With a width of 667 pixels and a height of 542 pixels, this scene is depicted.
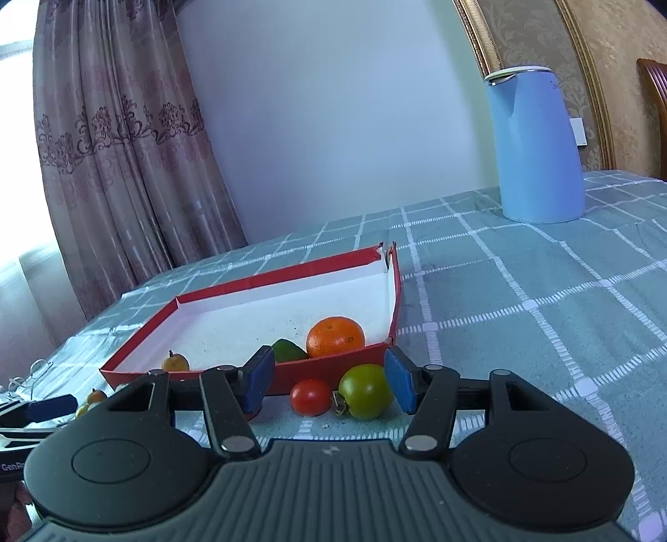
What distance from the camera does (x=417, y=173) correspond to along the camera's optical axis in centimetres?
102.6

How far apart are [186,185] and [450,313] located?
51.38 inches

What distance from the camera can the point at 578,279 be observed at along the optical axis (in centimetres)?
21.8

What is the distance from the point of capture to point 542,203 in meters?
0.349

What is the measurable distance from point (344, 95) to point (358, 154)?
0.762 ft

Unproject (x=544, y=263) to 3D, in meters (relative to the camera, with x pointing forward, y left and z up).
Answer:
(0.265, -0.218, 0.016)

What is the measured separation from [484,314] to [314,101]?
3.588ft

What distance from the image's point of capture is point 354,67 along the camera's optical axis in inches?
36.67

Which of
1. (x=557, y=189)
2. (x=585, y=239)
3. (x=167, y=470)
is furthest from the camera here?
(x=557, y=189)

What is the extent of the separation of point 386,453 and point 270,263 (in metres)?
0.515

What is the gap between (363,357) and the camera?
7.42 inches

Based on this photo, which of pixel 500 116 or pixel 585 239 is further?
pixel 500 116

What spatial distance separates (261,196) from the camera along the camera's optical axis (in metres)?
1.332

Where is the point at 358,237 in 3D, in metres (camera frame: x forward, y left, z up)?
(0.528, -0.047, 0.071)

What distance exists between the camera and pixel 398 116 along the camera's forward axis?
3.145ft

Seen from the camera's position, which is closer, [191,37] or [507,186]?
[507,186]

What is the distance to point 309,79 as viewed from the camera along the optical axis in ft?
3.324

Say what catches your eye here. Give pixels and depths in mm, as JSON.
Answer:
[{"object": "green tomato", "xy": [365, 391], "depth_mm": 165}, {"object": "box", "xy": [341, 361], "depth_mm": 190}, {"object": "red tomato", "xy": [310, 396], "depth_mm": 185}]
